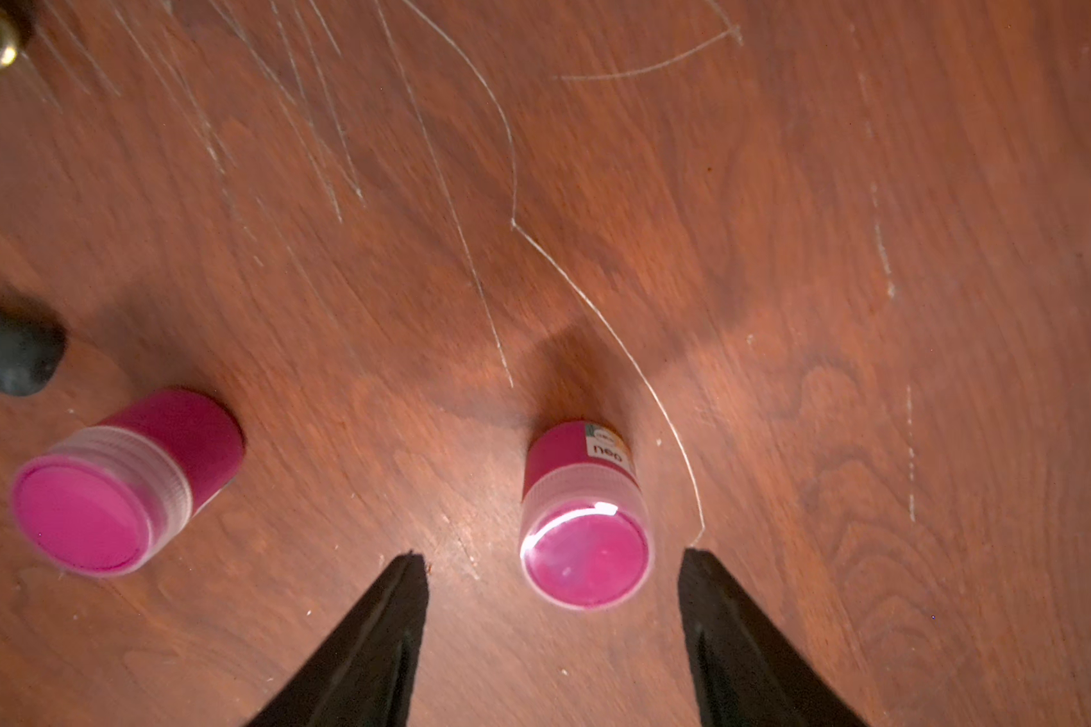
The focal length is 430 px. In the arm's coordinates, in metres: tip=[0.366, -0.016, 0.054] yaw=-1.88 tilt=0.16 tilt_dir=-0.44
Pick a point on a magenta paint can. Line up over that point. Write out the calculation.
Magenta paint can: pixel (111, 493)
Where the gripper would land: (564, 557)
Gap right in the picture ≈ -0.104 m
Gap up in the picture ≈ 0.015 m
Picture right, in the arm's axes = (cos(yaw), sin(yaw)) = (cos(-1.88), sin(-1.88)) = (-0.304, -0.953)
Picture up, in the arm's axes = (-sin(yaw), cos(yaw)) = (0.953, -0.304)
Move = gap right * picture right + gap up * picture up = -0.104 * (-0.304, -0.953) + 0.015 * (0.953, -0.304) = (0.046, 0.095) m
New position = tip + move = (0.366, -0.016) + (0.046, 0.095) = (0.412, 0.079) m
Length of the move = sqrt(0.046^2 + 0.095^2) = 0.106 m
Already lined up (within 0.02 m)? 0.106 >= 0.02, so no
